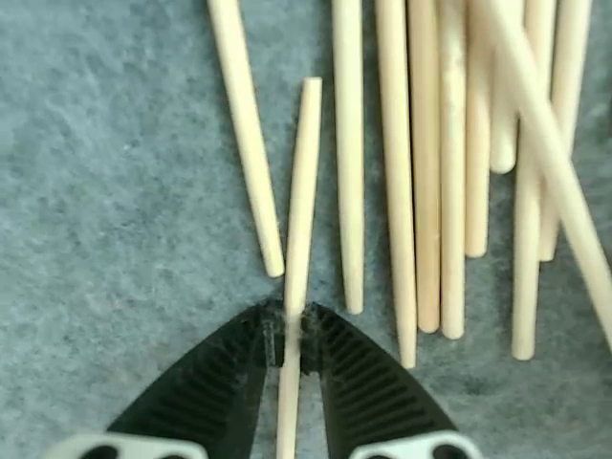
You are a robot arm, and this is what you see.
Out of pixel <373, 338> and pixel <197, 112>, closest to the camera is pixel <197, 112>.
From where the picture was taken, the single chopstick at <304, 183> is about 9.4 centimetres away.
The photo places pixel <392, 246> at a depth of 10.2 centimetres.
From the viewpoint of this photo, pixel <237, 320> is 10.7 centimetres away.
